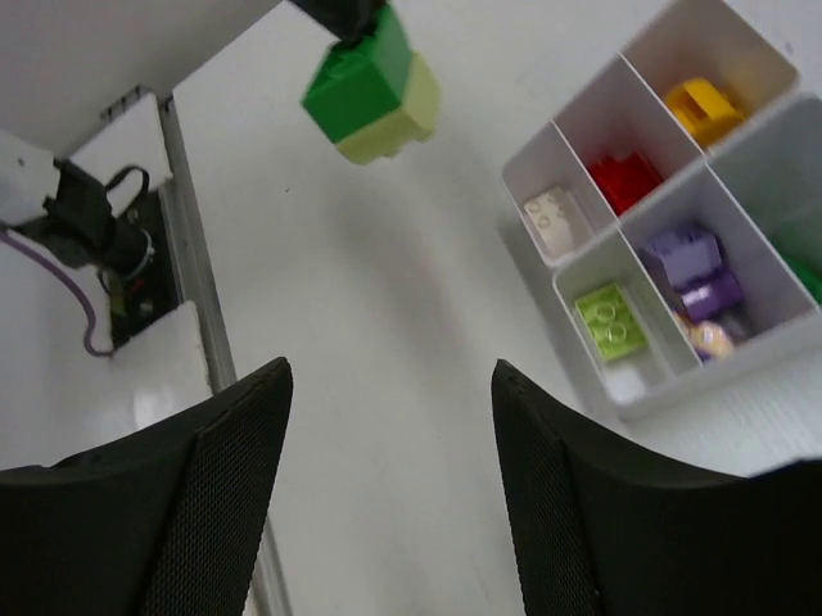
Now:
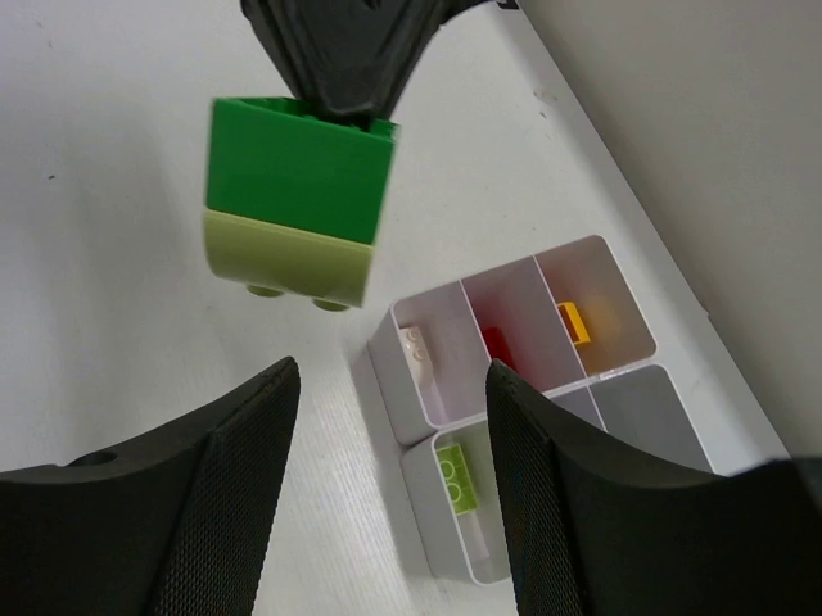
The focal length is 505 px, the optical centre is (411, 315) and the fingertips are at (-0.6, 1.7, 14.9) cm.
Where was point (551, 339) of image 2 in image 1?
[667, 133]
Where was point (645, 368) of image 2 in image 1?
[786, 107]
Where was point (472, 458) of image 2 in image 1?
[632, 296]
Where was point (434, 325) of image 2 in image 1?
[568, 179]
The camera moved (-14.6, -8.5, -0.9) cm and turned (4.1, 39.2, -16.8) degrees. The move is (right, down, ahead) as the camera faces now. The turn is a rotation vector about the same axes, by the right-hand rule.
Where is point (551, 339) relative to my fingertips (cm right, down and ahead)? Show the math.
Match in image 1: (667, 133)
Lens distortion: small
Without the rotation = (667, 133) rotated by (-4.1, -39.2, 16.8) degrees = (335, 214)
Parallax in x = 335 - 551 = -216 px
Pixels from centre = 335 - 411 = -76 px
Depth = (focal length * move right - pixels from centre * move ahead) / parallax = (505 * (-14.6) - (-76) * (-0.9)) / (-216) = (-7373 - 68.4) / (-216) = -7441.4 / (-216) = 34.5 cm
Right of the camera = (x - centre x) * depth / focal length = (551 - 411) * 34.5 / 505 = 9.6 cm
Down from the camera = (y - centre y) * depth / focal length = (339 - 315) * 34.5 / 505 = 1.6 cm
Offset = (right, down, depth) - fingertips = (9.6, 1.6, 34.5) - (-0.6, 1.7, 14.9) = (10.2, -0.1, 19.6) cm
If I closed now, would that point be between the fingertips? no
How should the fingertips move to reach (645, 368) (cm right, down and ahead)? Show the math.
Match in image 1: (786, 107)
Lens distortion: small
Without the rotation = (786, 107) rotated by (-4.1, -39.2, 16.8) degrees = (417, 233)
Parallax in x = 417 - 645 = -228 px
Pixels from centre = 417 - 411 = 6 px
Depth = (focal length * move right - pixels from centre * move ahead) / parallax = (505 * (-14.6) - 6 * (-0.9)) / (-228) = (-7373 - (-5.4)) / (-228) = -7367.6 / (-228) = 32.3 cm
Right of the camera ≈ 15.1 cm
Down from the camera ≈ 3.5 cm
Offset = (right, down, depth) - fingertips = (15.1, 3.5, 32.3) - (-0.6, 1.7, 14.9) = (15.7, 1.8, 17.4) cm
If I closed now, would that point be between the fingertips? no
